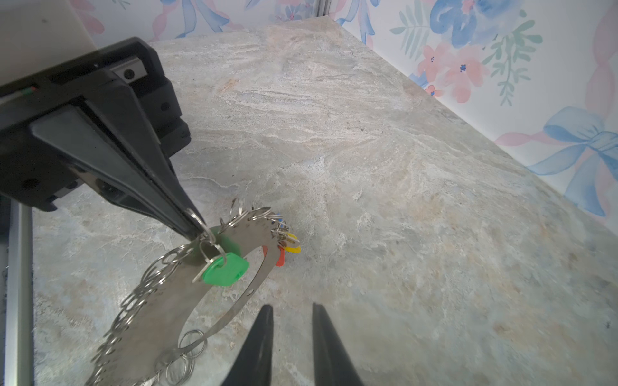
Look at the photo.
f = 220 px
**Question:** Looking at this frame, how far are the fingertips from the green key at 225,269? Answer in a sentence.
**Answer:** The gap from the gripper tips to the green key at 225,269 is around 5.7 cm.

